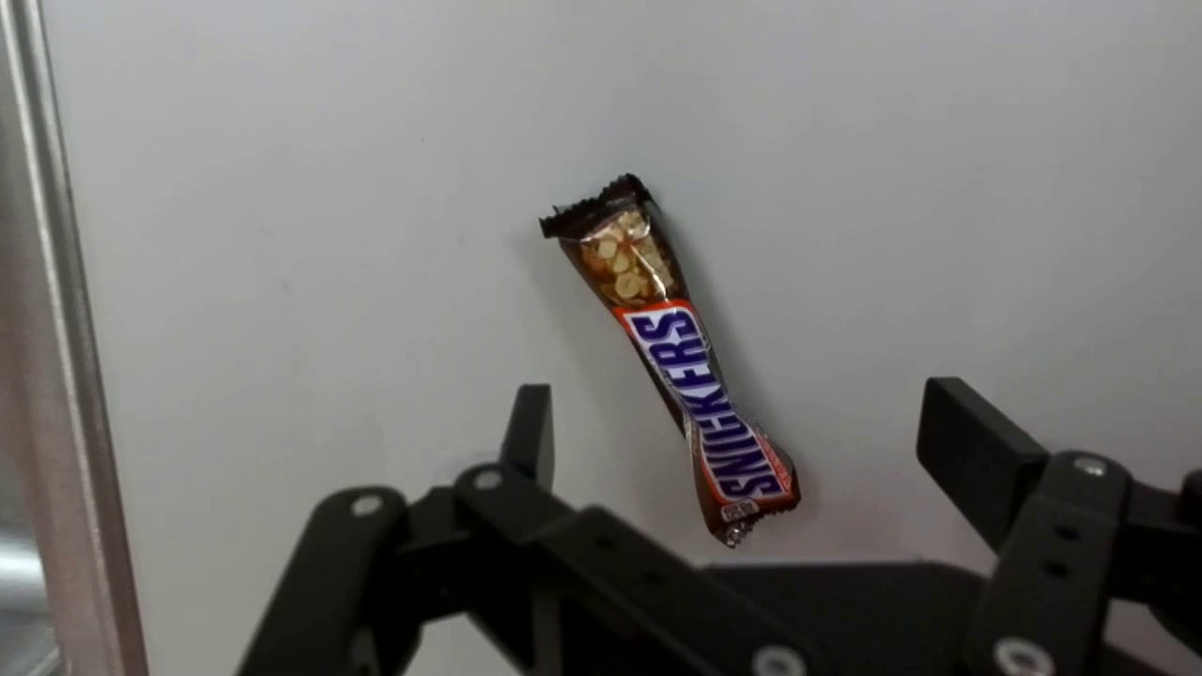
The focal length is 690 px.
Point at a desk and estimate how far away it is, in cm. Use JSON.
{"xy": [318, 282], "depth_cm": 23.7}
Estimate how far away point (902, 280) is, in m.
0.233
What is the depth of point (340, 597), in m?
0.089
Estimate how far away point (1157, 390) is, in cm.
24.5
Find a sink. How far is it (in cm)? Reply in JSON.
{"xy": [66, 422], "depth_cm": 25.7}
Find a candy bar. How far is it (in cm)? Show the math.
Position in the image: (682, 365)
Edge pixels: (588, 198), (765, 516)
Size in pixels = √((765 − 588)² + (516 − 198)²) = 364 px
Real size ≈ 12.0 cm
Distance from the camera = focal length × real size / size in pixels = 690 × 12.0 / 364 = 22.7 cm
